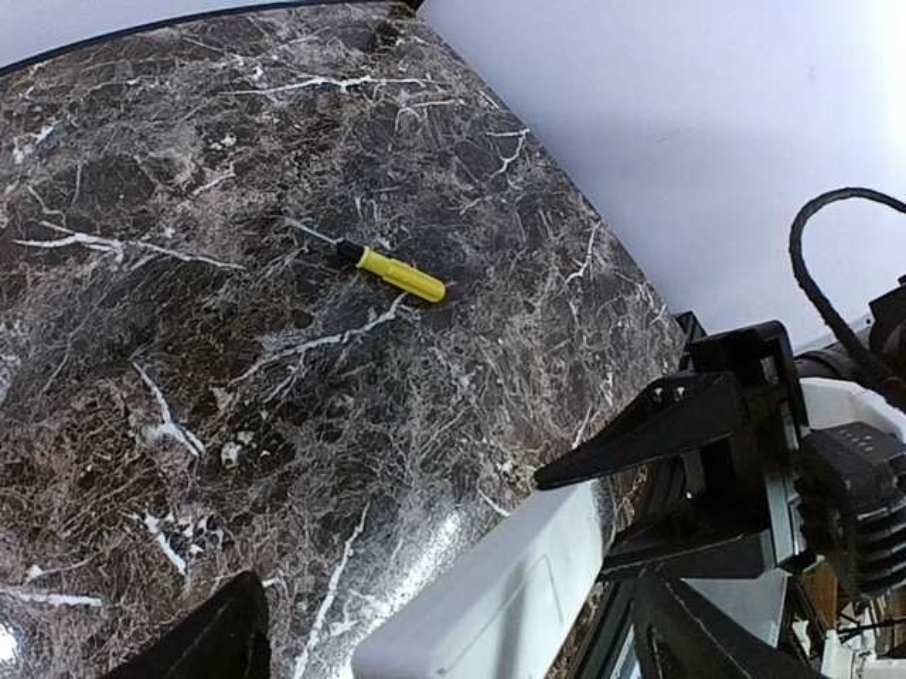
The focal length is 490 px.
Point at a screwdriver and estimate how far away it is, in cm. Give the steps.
Pixel: (394, 272)
Opposite edges: (283, 218), (444, 296)
Size in pixels = √((444 - 283)² + (296 - 218)²) = 179 px
Actual size ≈ 14.8 cm
Depth = focal length · actual size / size in pixels = 490 · 14.8 / 179 = 40.5 cm
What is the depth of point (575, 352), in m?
0.52
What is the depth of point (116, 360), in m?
0.25
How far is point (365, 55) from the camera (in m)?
0.52
